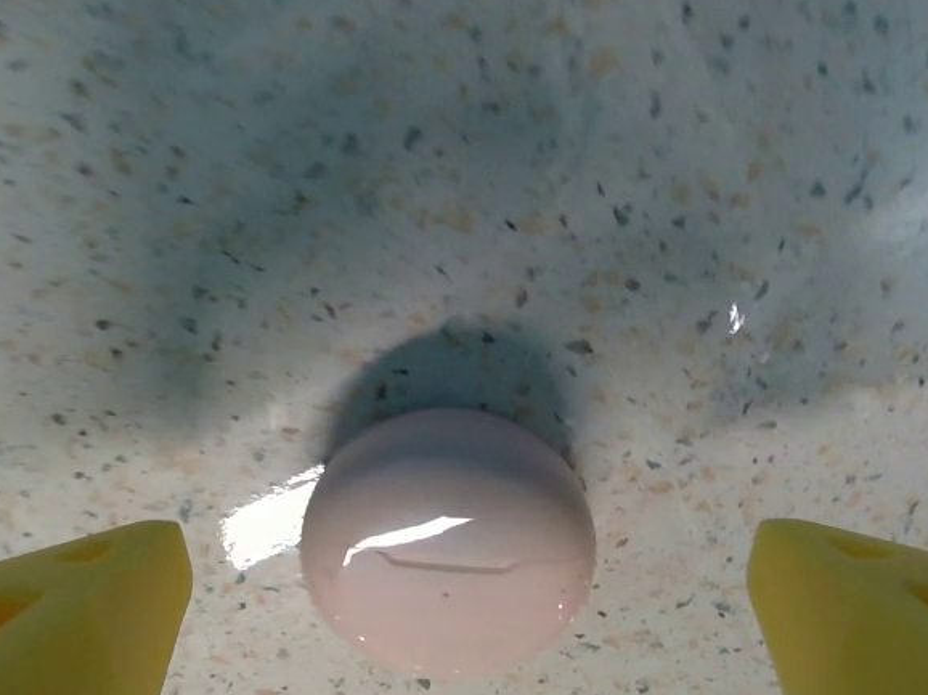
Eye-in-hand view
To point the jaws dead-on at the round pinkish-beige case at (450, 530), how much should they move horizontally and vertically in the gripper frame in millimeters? 3mm left, then 1mm up
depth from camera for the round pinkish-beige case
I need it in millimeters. 96mm
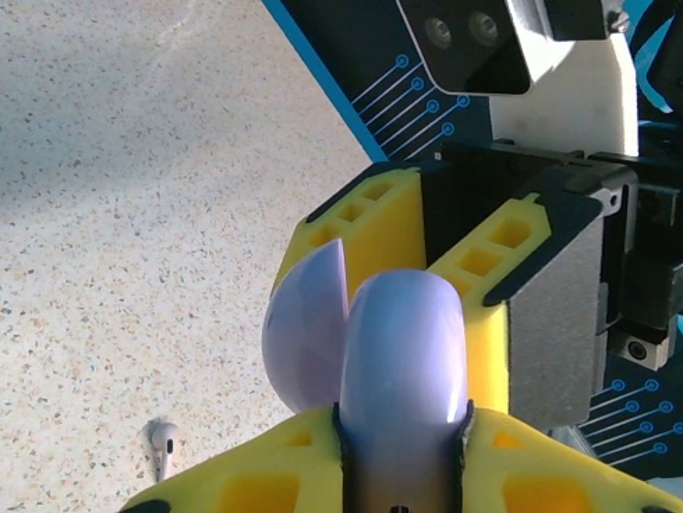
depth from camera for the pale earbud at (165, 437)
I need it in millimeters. 306mm
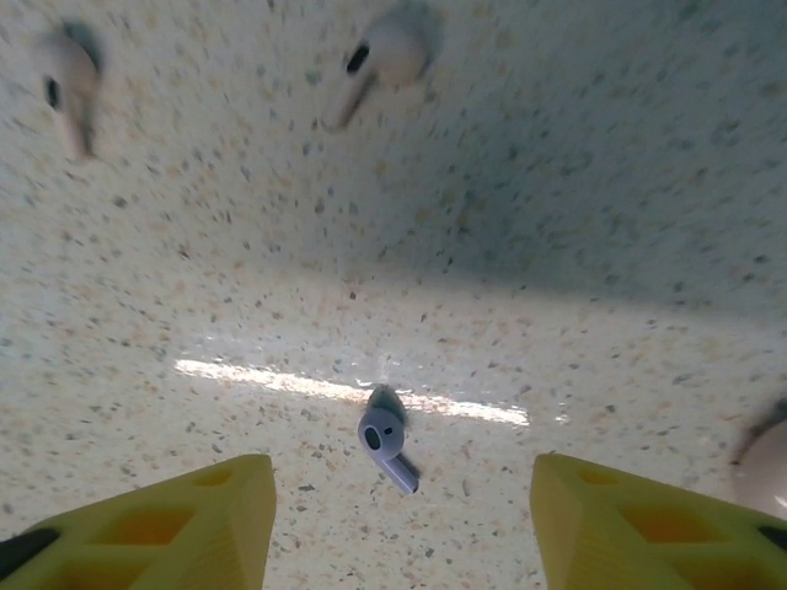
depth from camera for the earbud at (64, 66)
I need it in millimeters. 128mm
